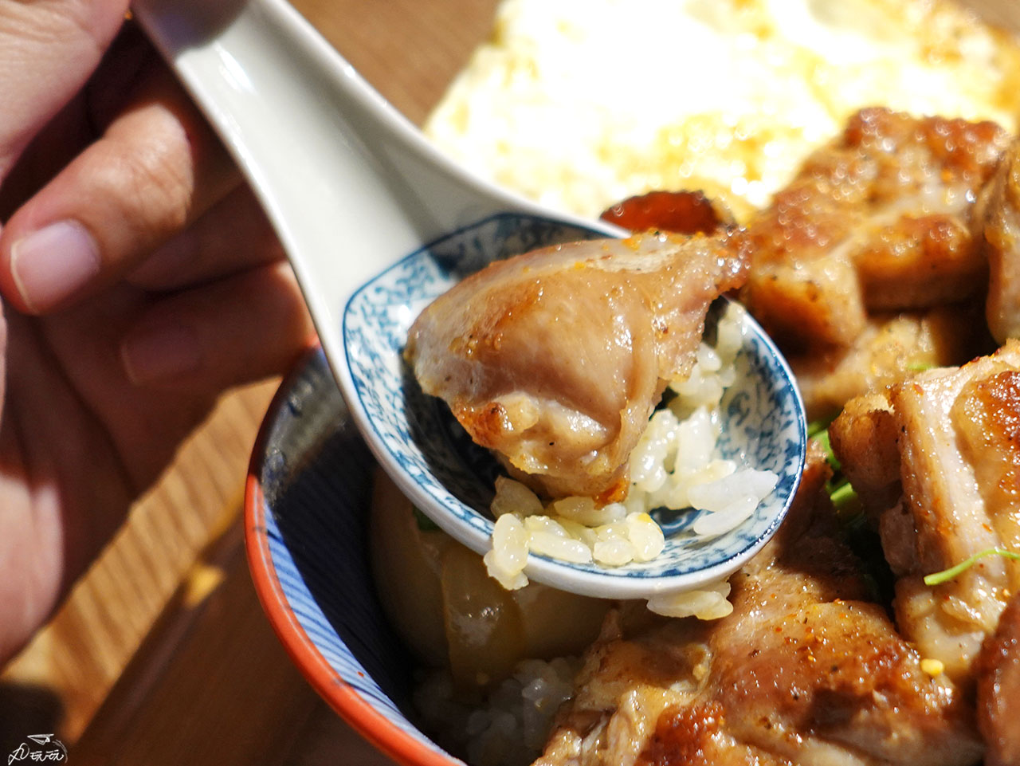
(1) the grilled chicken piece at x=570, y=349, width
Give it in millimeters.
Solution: Roughly 31 mm.
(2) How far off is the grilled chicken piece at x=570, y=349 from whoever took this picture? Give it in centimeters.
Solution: Somewhere near 13.6 cm.
